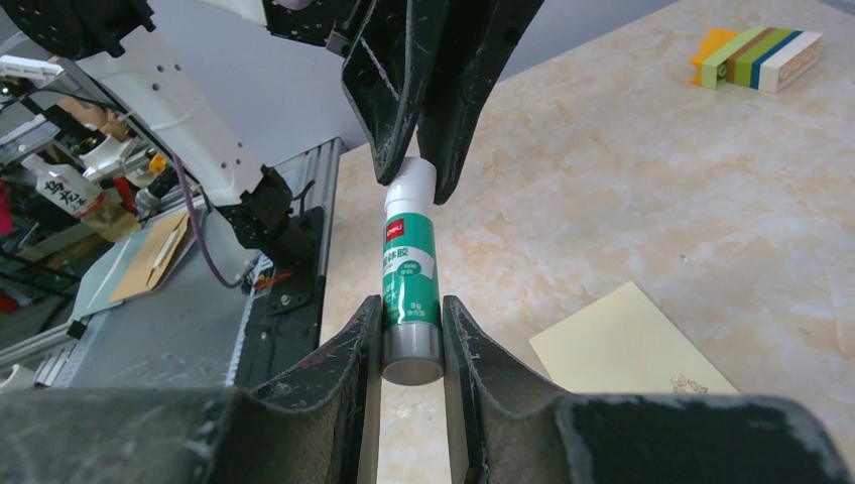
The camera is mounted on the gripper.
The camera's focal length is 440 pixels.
Operator: What's the distance to the pale cream envelope at (615, 350) from the camera position? Answer in centimeters. Format: JSON
Robot: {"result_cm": 36.9}
Operator: Would you mind estimating how wide the glue stick is? Answer in centimeters. Format: JSON
Robot: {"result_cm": 1.8}
Operator: Say the depth of the glue stick. Answer in centimeters. Format: JSON
Robot: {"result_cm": 14.0}
